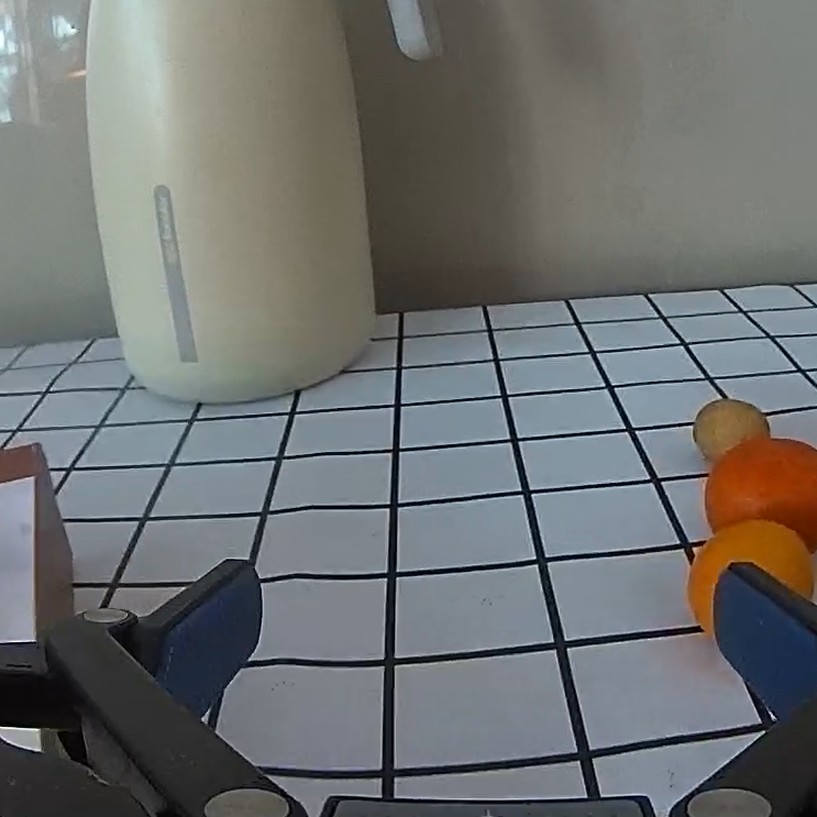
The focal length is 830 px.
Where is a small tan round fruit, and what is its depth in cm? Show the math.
Position in the image: (724, 421)
Opposite edges: (694, 440), (759, 410)
Size in the image = sqrt((759 - 694)**2 + (440 - 410)**2) = 72 px
Real size ~ 2.6 cm
Distance from the camera = focal length * real size / size in the image = 830 * 2.6 / 72 = 30.0 cm
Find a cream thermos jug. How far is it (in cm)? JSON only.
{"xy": [223, 133], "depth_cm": 32.0}
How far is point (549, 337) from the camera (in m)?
0.42
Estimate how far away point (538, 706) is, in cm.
19.7
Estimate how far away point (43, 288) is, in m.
0.48
